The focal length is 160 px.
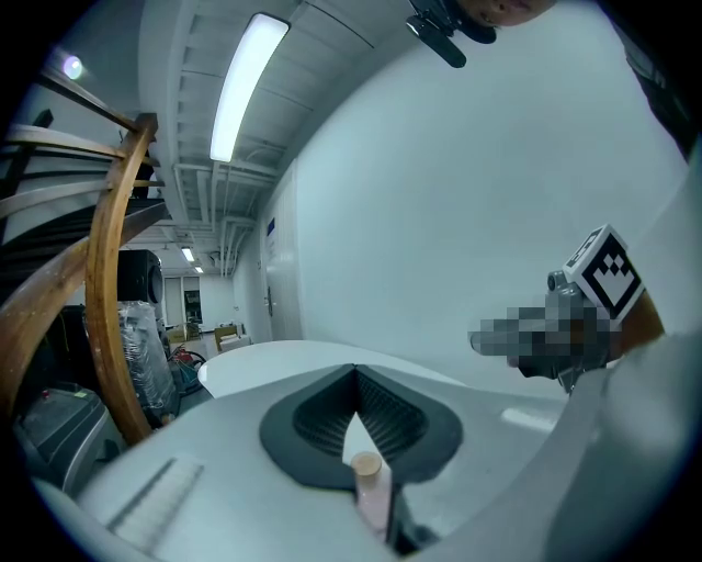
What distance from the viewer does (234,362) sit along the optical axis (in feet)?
1.879

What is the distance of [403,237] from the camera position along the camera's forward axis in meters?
0.524

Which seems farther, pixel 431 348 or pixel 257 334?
pixel 257 334

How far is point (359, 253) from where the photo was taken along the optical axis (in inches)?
26.45

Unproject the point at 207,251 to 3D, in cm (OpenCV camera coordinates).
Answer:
(-293.7, -63.7, 265.7)

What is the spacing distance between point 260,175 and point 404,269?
1746 mm

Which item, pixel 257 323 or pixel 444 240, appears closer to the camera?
pixel 444 240

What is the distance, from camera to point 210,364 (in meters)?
0.527

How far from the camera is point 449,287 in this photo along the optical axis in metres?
0.427

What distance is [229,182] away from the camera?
138.8cm

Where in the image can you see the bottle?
[371,493]

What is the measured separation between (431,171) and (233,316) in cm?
432.6

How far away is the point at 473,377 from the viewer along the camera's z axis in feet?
1.217

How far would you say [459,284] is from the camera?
1.335 ft

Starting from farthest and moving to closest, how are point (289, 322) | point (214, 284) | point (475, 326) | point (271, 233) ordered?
1. point (214, 284)
2. point (271, 233)
3. point (289, 322)
4. point (475, 326)

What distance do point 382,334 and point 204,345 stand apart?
4834 mm

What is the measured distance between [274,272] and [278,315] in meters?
0.409

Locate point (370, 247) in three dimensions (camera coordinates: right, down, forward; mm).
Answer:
(60, -139, 628)
